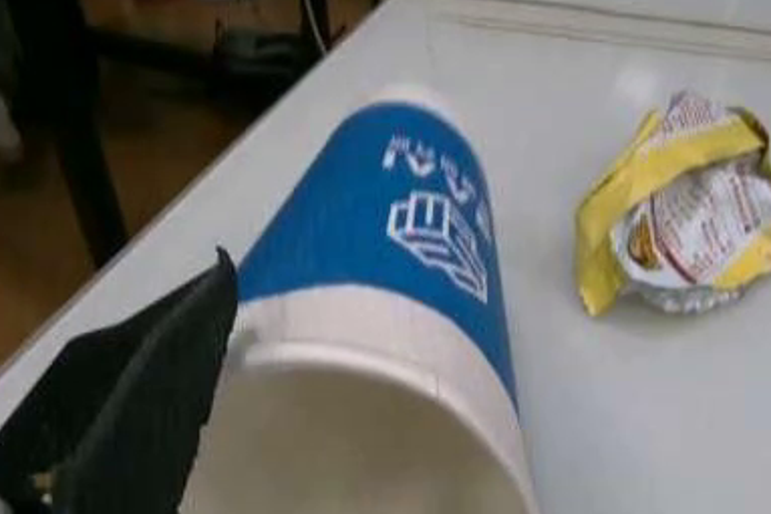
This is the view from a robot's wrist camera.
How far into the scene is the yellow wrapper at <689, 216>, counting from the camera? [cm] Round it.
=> Around 25 centimetres.
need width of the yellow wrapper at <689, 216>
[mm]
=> 65 millimetres
